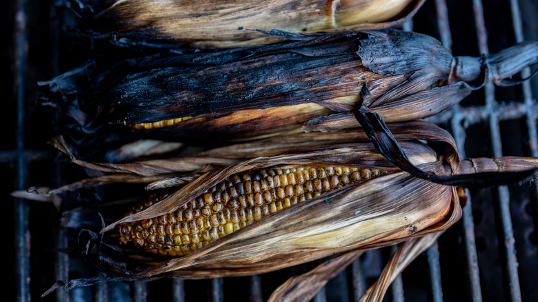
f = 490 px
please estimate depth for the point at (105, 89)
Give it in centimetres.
I'd estimate 28.4 centimetres.
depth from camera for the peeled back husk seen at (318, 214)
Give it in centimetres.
About 26.2 centimetres from the camera.
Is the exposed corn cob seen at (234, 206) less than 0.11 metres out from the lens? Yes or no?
no
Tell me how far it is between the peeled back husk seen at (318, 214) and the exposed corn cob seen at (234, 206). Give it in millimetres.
Just about 45 millimetres.
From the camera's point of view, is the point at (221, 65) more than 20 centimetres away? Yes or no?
yes
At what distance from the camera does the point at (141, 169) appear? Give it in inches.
It's about 11.3 inches away.
